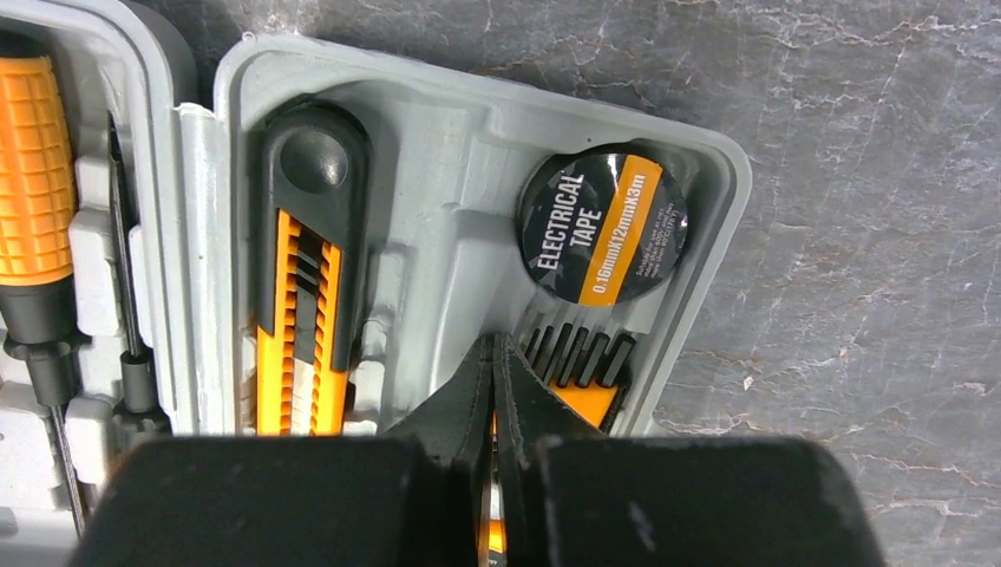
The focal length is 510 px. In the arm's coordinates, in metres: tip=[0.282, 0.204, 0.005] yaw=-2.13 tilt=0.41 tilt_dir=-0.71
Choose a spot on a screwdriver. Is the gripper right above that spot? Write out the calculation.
Screwdriver: pixel (36, 164)
Spot straight below the gripper: (492, 322)
Offset right in the image: about -0.101 m
Offset up in the image: about 0.057 m
Image right, in the arm's axes = (cos(yaw), sin(yaw)) = (cos(-2.13), sin(-2.13)) = (-0.531, -0.848)
Image up, in the arm's axes = (-sin(yaw), cos(yaw)) = (0.848, -0.531)
Move = offset right * image right + offset up * image up = -0.101 * (-0.531, -0.848) + 0.057 * (0.848, -0.531) = (0.102, 0.055) m
New position = tip + move = (0.282, 0.204) + (0.102, 0.055) = (0.384, 0.259) m
Distance to move = sqrt(0.102^2 + 0.055^2) = 0.116 m
Lined up (within 0.02 m)? 0.116 >= 0.02, so no
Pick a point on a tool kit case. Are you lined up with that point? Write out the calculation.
Tool kit case: pixel (464, 130)
Spot straight below the gripper: (492, 322)
Offset right in the image: about -0.007 m
Offset up in the image: about 0.062 m
Image right, in the arm's axes = (cos(yaw), sin(yaw)) = (cos(-2.13), sin(-2.13)) = (-0.531, -0.848)
Image up, in the arm's axes = (-sin(yaw), cos(yaw)) = (0.848, -0.531)
Move = offset right * image right + offset up * image up = -0.007 * (-0.531, -0.848) + 0.062 * (0.848, -0.531) = (0.056, -0.027) m
New position = tip + move = (0.282, 0.204) + (0.056, -0.027) = (0.338, 0.177) m
Distance to move = sqrt(0.056^2 + (-0.027)^2) = 0.062 m
Lined up (within 0.02 m)? 0.062 >= 0.02, so no
